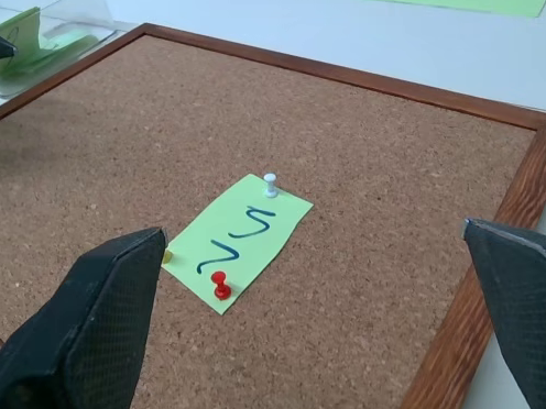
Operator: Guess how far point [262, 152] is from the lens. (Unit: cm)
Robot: 26.9 cm
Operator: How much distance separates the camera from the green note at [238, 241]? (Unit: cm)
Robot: 22.1 cm
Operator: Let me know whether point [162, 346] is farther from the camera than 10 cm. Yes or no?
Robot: yes
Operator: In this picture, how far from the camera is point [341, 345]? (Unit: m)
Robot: 0.176 m
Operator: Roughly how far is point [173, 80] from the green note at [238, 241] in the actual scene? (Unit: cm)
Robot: 18.5 cm
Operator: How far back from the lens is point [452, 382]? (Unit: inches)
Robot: 6.3 in
